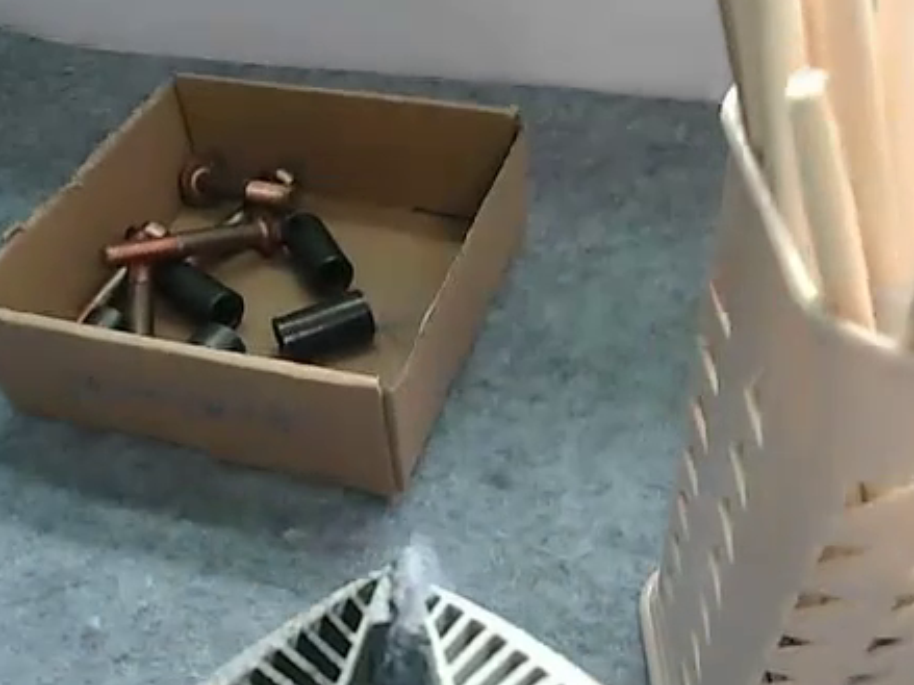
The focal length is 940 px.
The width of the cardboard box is 16.0 cm.
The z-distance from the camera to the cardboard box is 38.8 cm.
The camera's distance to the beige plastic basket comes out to 15.8 cm.
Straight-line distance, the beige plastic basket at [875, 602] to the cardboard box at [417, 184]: 27.8 cm.
